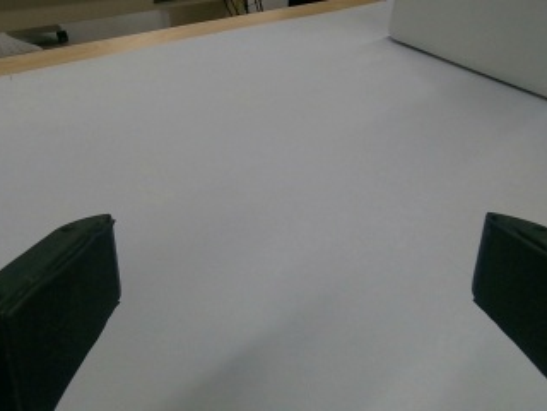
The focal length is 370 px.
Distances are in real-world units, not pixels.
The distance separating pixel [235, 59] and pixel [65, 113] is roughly 17cm.
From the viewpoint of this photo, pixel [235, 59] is 36cm away.
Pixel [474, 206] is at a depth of 23cm.
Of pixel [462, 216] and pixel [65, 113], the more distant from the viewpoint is pixel [65, 113].
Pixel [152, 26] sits 215cm from the camera.
